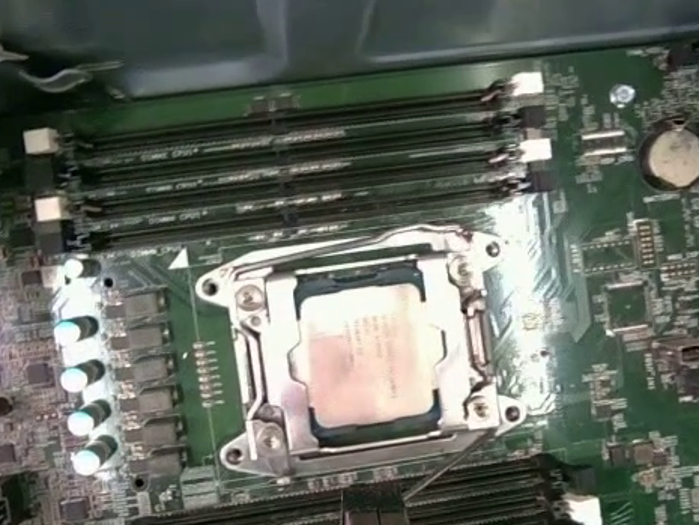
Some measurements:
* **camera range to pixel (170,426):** 18.5 cm.
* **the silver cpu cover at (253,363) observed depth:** 19.0 cm.
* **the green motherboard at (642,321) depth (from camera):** 20.7 cm.
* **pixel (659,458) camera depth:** 20.7 cm.
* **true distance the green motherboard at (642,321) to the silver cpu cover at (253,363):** 13.4 cm.
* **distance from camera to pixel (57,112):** 18.8 cm.
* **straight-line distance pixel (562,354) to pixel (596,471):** 4.3 cm.
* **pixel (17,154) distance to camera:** 18.8 cm.
